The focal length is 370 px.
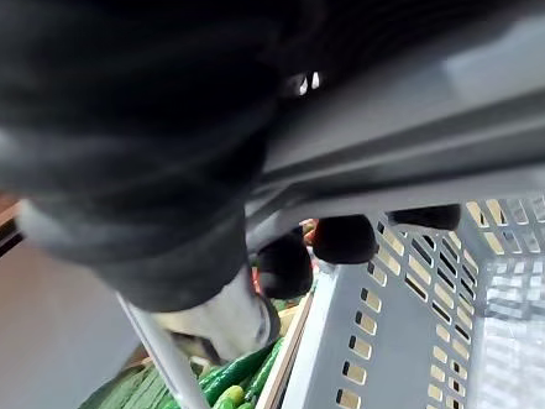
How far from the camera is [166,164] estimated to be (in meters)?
0.053

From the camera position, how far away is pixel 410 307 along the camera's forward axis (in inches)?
9.29

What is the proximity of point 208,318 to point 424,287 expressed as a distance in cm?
21.3

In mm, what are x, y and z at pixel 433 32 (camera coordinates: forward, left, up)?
(62, -25, 27)

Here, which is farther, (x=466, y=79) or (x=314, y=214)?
(x=314, y=214)

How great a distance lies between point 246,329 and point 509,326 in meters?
0.292

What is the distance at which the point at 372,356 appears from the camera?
0.198 meters

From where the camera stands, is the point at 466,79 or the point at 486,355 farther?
the point at 486,355

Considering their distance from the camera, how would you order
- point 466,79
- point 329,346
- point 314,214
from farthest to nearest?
point 329,346, point 314,214, point 466,79

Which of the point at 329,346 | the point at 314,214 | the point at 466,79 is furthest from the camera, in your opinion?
the point at 329,346

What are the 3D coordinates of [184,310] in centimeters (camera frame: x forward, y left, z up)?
(7.6, 1.8, -2.2)

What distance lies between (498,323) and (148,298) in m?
0.316

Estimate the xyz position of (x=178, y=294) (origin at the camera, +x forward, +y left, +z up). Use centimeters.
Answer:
(7.1, 1.8, -1.8)

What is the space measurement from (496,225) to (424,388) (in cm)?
14.5

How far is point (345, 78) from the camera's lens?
6.4 centimetres

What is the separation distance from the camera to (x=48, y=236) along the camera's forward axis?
2.40 inches

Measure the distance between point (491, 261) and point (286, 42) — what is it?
13.01 inches

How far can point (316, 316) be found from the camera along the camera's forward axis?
17.8cm

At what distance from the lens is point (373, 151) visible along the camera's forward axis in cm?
6.5

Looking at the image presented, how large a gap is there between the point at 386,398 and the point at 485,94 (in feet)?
0.650

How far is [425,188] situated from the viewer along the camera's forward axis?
0.071 metres

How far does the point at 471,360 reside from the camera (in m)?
0.282
